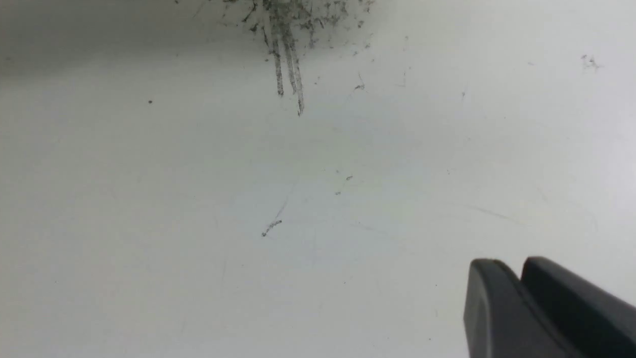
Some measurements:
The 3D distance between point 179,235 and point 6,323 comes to 13.8 centimetres.
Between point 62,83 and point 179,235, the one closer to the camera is point 179,235.
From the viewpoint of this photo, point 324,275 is 31.0 centimetres away.
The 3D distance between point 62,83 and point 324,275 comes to 27.1 centimetres.
